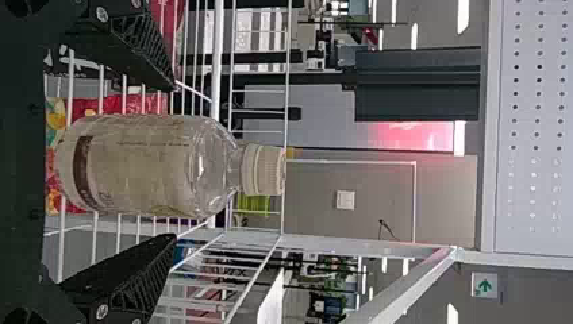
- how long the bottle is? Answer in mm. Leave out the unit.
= 127
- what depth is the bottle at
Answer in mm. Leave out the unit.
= 155
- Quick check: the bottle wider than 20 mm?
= yes
